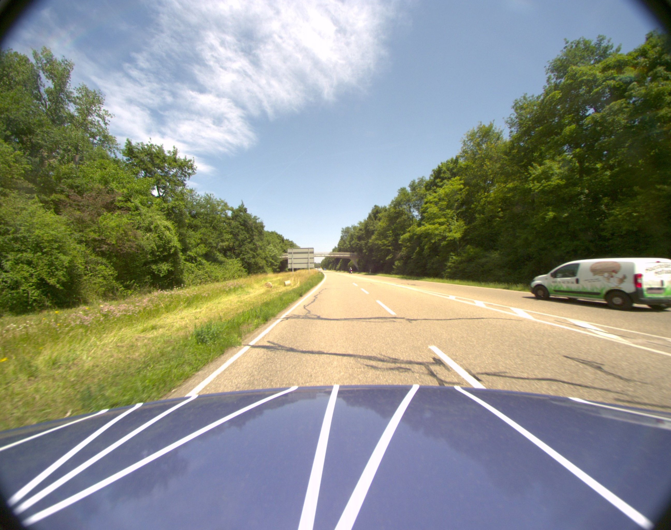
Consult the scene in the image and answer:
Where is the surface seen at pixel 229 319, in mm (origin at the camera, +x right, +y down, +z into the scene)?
(-3710, 1770, 8115)

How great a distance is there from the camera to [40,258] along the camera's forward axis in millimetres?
9774

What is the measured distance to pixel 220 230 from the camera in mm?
36634

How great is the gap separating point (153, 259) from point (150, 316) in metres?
12.5

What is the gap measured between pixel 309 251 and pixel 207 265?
14.6m

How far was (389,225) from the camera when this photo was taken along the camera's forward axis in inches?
1767

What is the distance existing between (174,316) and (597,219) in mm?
24448

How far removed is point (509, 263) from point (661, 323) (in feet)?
51.3

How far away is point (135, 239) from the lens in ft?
48.6

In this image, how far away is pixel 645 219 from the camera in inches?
469

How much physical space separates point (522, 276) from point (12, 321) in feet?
92.6

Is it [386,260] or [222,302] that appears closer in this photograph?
[222,302]

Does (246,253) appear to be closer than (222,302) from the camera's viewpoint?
No

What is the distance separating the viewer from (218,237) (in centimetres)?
3615

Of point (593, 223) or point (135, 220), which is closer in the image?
point (593, 223)

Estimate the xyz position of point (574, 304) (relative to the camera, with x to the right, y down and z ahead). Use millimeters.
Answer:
(8881, 1373, 8796)

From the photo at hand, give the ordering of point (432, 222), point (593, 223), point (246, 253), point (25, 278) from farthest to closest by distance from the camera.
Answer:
point (246, 253), point (432, 222), point (593, 223), point (25, 278)

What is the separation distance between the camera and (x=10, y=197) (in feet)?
34.4

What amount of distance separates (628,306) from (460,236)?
25.6m

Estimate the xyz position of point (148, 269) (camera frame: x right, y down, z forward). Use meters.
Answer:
(-14.16, 0.17, 17.76)

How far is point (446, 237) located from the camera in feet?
106

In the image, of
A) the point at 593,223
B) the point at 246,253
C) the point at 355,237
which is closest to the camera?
the point at 593,223

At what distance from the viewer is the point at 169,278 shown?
22237 mm
